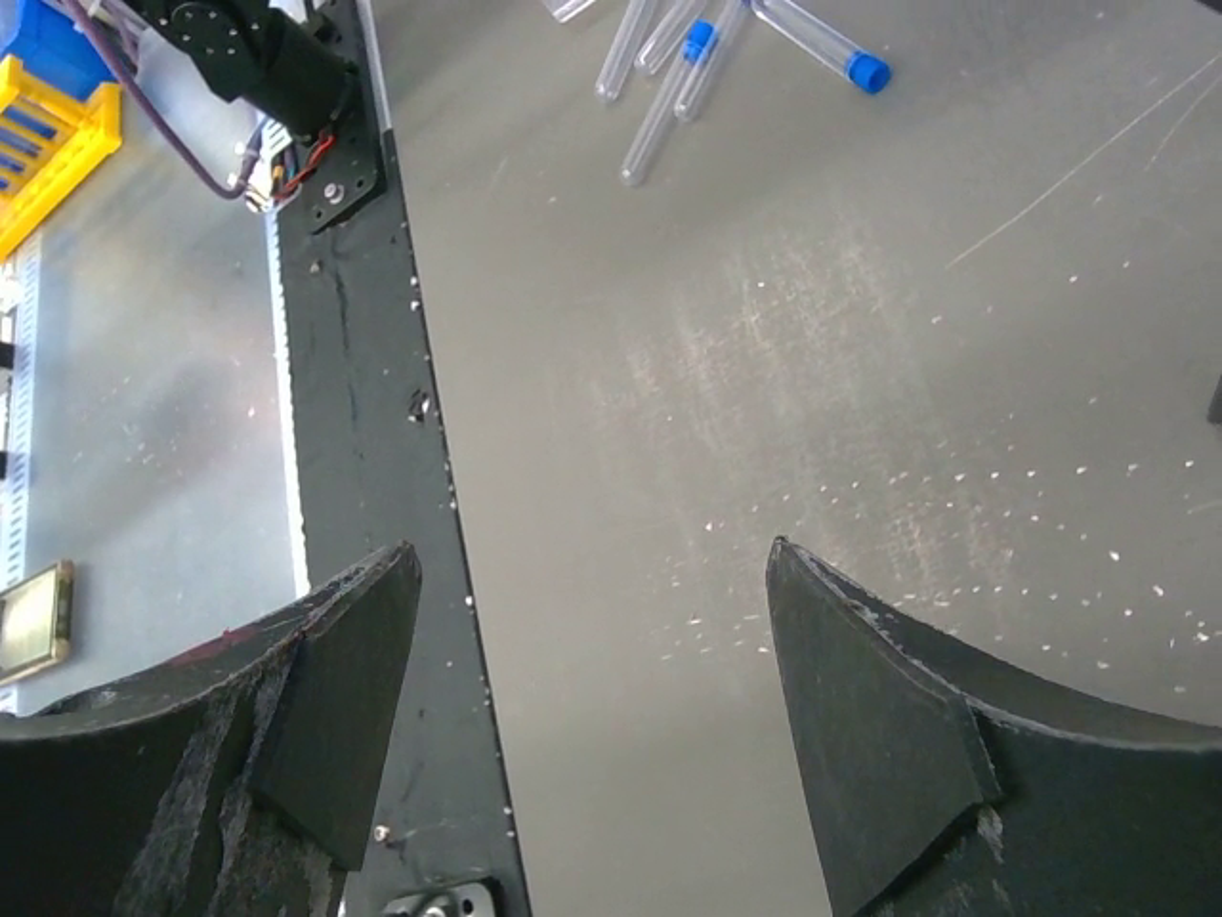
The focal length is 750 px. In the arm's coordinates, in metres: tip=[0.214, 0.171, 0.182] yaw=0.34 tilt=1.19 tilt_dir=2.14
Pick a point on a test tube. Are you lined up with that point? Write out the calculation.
Test tube: at (867, 71)
Spot straight below the gripper: (811, 614)
Error right in the picture ≈ 0.043 m
Error up in the picture ≈ 0.229 m
Picture right, in the arm's axes = (cos(yaw), sin(yaw)) = (cos(0.34), sin(0.34)) = (0.943, 0.333)
Picture up, in the arm's axes = (-sin(yaw), cos(yaw)) = (-0.333, 0.943)
Move = error right × picture right + error up × picture up = 0.043 × (0.943, 0.333) + 0.229 × (-0.333, 0.943) = (-0.036, 0.230) m
Target = tip + move = (0.214, 0.171) + (-0.036, 0.230) = (0.178, 0.401) m
Length of the move = √((-0.036)² + 0.230²) = 0.233 m
Lined up (within 0.02 m)? 0.233 ≥ 0.02, so no
